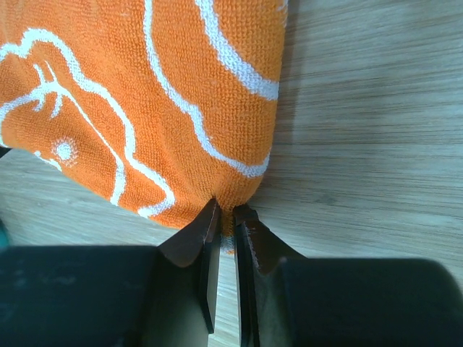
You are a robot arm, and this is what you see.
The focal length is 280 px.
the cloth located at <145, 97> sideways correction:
left 0.038 meters
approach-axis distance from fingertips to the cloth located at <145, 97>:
0.031 meters
